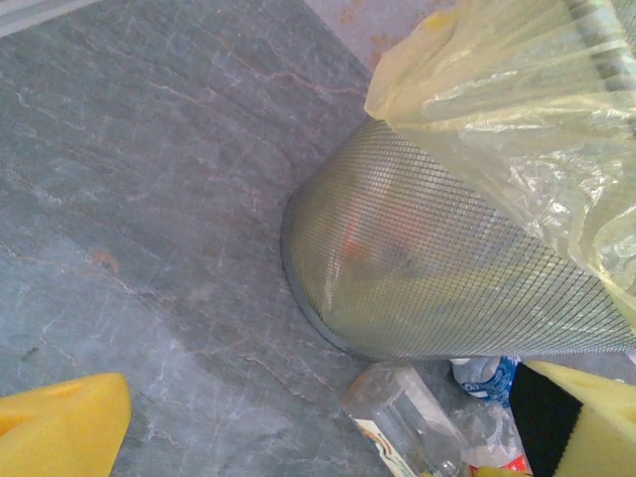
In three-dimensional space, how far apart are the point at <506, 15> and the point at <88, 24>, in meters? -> 0.344 meters.
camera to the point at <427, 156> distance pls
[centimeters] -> 21.8 centimeters.
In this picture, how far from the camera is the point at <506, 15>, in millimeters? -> 153 millimeters.
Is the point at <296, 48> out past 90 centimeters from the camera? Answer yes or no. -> No.
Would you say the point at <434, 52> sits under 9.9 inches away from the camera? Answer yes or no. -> Yes.
